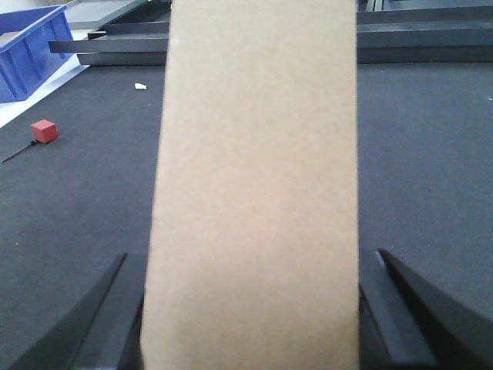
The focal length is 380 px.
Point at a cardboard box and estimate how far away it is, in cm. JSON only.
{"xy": [254, 154], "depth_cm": 9.2}
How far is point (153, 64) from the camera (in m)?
1.15
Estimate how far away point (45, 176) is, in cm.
75.9
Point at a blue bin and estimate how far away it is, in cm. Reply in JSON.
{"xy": [31, 50], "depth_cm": 117.8}
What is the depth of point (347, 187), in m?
0.09
